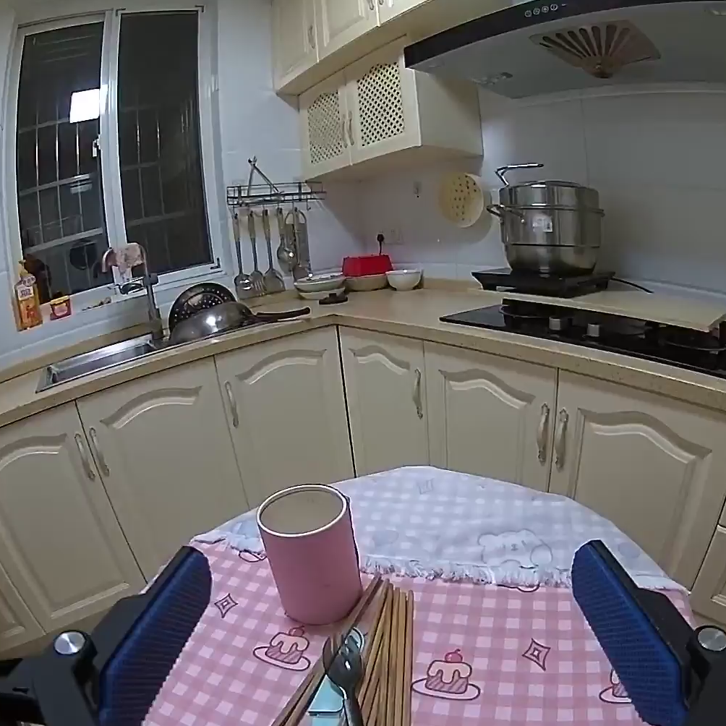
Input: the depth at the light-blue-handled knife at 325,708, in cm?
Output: About 29.5 cm.
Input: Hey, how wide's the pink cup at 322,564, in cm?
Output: 7.9 cm wide.
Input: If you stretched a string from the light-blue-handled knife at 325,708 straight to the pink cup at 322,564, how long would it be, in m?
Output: About 0.124 m.
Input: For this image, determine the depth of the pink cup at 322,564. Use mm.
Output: Depth: 362 mm.
